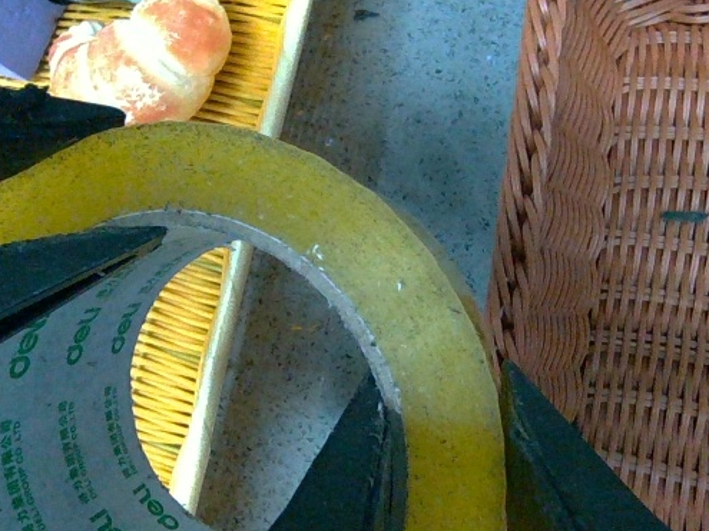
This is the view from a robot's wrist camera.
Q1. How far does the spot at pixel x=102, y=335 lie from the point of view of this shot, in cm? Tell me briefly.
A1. It's 13.7 centimetres away.

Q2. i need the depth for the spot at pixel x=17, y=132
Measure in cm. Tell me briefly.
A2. 13.2 centimetres from the camera.

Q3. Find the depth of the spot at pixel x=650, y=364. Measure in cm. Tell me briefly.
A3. Estimated at 21.1 centimetres.

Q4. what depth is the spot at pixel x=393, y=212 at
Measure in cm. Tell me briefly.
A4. About 9.2 centimetres.

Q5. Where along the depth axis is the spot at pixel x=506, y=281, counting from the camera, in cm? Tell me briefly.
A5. 17.9 centimetres from the camera.

